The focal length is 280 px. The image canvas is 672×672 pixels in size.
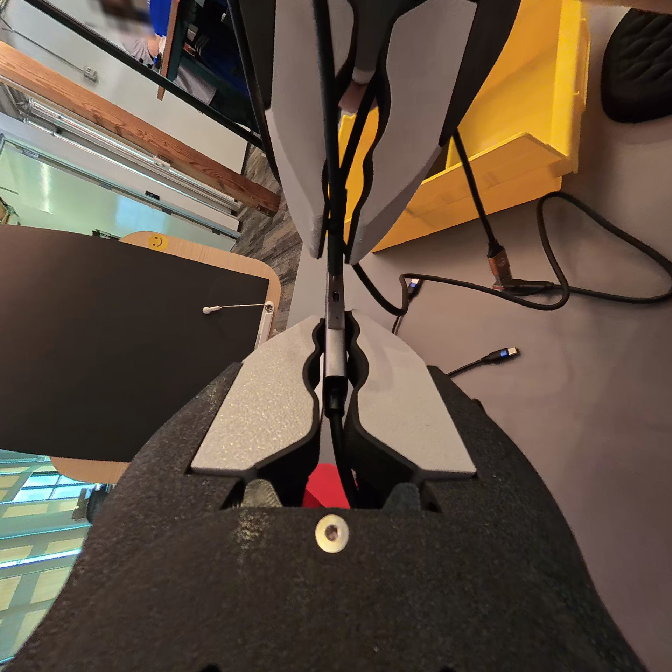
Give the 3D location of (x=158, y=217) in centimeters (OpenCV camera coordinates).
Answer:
(-235.0, -156.9, 372.2)

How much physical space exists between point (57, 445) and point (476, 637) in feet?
1.603

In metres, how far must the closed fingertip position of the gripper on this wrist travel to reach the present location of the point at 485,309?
0.234

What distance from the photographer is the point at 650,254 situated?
8.35 inches

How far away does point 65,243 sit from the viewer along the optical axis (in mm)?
388

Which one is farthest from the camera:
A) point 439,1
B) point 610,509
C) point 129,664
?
point 610,509

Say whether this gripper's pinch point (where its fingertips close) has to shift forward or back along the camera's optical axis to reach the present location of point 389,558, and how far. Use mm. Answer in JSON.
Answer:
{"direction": "back", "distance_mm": 98}

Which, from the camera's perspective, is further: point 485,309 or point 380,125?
point 485,309

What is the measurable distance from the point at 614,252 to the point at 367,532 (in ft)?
1.017

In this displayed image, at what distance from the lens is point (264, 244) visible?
3165mm

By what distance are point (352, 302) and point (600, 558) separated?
40.1 cm

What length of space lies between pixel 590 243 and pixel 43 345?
0.626 metres

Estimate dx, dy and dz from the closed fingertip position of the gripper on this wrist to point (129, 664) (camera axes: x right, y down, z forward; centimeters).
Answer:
(-2.6, 5.1, -10.8)

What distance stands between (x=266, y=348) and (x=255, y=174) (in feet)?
15.816

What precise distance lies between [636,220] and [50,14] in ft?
7.193

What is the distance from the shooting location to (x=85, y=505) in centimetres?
467.9

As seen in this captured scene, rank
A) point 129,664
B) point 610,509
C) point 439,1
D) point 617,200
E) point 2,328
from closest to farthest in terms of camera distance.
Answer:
point 129,664 → point 439,1 → point 610,509 → point 617,200 → point 2,328

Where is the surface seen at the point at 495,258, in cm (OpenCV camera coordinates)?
(13.3, -6.5, 23.5)

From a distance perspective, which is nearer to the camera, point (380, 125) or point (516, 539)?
point (516, 539)

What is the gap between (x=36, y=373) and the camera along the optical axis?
363 millimetres

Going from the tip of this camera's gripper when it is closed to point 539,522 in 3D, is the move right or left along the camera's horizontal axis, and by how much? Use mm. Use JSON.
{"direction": "right", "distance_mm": 41}

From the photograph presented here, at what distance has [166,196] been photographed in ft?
11.686

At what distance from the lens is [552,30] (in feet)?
0.992

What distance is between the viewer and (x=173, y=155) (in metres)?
2.444

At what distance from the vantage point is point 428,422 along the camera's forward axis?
7.5 centimetres

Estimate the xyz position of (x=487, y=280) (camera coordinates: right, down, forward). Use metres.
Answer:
(0.169, -0.062, 0.315)

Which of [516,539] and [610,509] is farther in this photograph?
[610,509]
